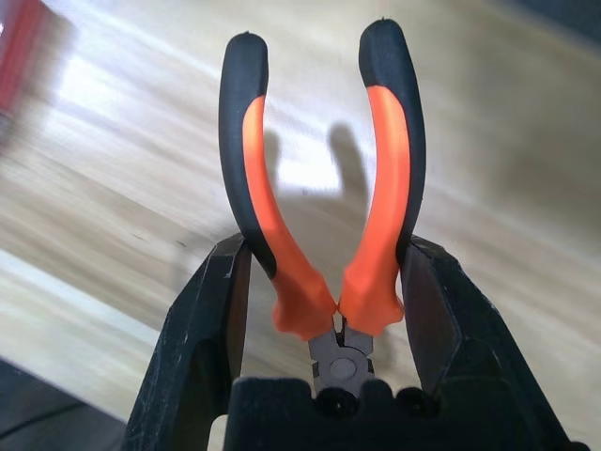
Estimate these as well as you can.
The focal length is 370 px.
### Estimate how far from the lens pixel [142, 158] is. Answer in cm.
21.2 cm

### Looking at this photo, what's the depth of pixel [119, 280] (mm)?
210 mm

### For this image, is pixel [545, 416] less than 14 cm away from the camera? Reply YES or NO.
YES

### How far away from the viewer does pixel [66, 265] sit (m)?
0.211 m

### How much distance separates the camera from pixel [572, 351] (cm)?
20.7 cm

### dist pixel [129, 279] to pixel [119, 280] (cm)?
0.5 cm

